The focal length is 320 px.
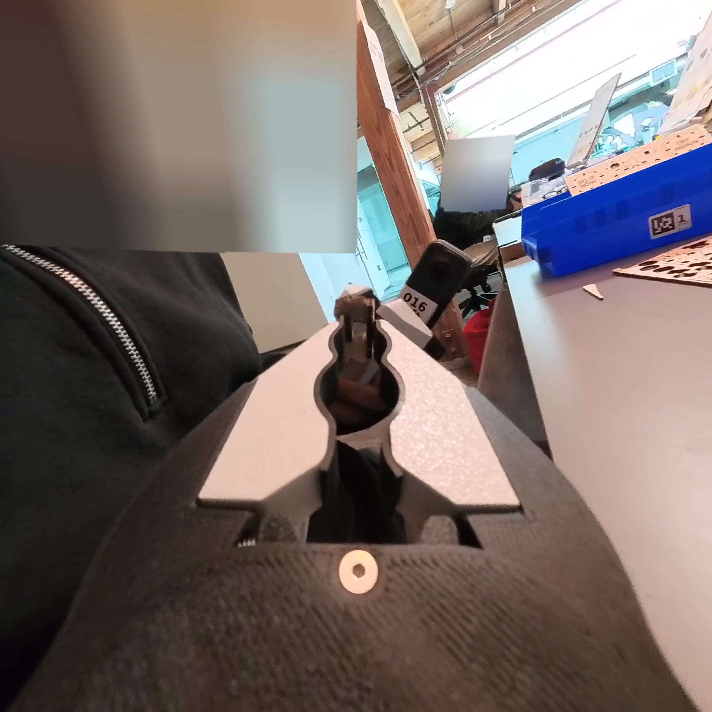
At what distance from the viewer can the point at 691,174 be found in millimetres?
369

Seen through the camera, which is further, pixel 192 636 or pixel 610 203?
pixel 610 203

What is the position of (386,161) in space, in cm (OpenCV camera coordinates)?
(16.8, -109.7, 177.2)

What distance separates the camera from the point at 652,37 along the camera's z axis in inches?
157.80

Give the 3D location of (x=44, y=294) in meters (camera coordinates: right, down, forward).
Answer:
(-0.148, -0.030, 0.154)

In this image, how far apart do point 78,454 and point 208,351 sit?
10.6 cm

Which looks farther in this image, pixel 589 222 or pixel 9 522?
pixel 589 222

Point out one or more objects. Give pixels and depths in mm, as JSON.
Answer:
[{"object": "wooden post", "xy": [388, 166], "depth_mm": 1779}, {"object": "dark zipped jacket", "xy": [81, 360], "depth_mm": 158}, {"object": "grey table", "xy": [619, 381], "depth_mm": 209}, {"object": "blue bin", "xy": [624, 224], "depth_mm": 411}, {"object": "cut-out wooden sheet", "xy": [690, 267], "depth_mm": 317}]

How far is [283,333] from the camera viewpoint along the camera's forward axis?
4.497m

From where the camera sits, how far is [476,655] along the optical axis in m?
0.043

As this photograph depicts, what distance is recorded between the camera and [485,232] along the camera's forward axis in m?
2.259

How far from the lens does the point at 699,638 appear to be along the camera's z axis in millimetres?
95

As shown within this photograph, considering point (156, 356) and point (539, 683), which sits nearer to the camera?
point (539, 683)

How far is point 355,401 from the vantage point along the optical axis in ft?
0.762

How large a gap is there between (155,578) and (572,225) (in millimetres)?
540

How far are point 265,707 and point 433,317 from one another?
0.936 feet

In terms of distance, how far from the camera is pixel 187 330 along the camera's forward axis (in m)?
0.225

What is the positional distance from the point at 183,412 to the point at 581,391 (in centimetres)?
26.1
